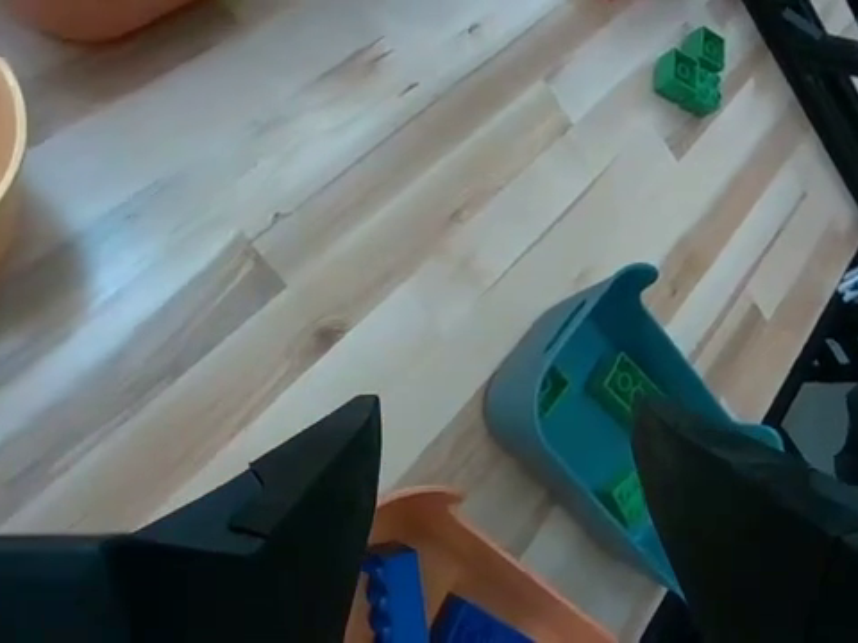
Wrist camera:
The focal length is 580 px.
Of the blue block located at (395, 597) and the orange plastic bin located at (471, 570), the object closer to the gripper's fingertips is the blue block.
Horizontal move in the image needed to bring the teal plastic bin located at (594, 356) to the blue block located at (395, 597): left.
